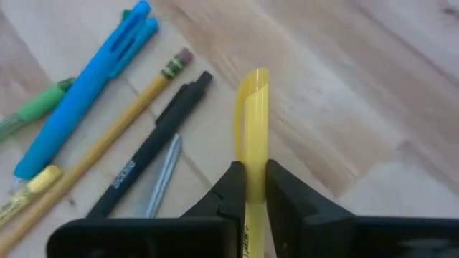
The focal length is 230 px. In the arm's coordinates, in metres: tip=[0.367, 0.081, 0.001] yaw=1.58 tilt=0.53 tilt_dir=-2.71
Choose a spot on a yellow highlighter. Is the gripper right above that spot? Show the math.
Yellow highlighter: at (252, 122)
Where the gripper would land: (255, 168)
Offset right in the picture ≈ 0.001 m
Offset up in the picture ≈ 0.022 m
Picture right, in the arm's axes = (cos(yaw), sin(yaw)) = (cos(1.58), sin(1.58)) = (-0.009, 1.000)
Picture up, in the arm's axes = (-sin(yaw), cos(yaw)) = (-1.000, -0.009)
Move = offset right × picture right + offset up × picture up = 0.001 × (-0.009, 1.000) + 0.022 × (-1.000, -0.009) = (-0.022, 0.001) m
Goal = tip + move = (0.367, 0.081) + (-0.022, 0.001) = (0.345, 0.082) m
Length of the move = √((-0.022)² + 0.001²) = 0.022 m
Lined up (within 0.02 m)? 0.022 ≥ 0.02, so no
